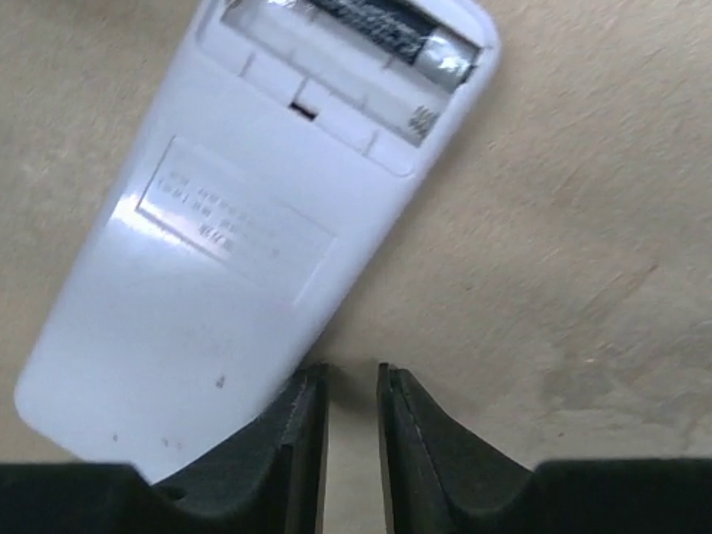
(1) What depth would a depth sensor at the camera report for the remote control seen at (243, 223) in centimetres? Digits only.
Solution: 12.7
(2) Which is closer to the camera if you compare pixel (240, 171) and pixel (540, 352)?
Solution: pixel (240, 171)
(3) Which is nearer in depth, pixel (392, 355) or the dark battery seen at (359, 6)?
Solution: dark battery seen at (359, 6)
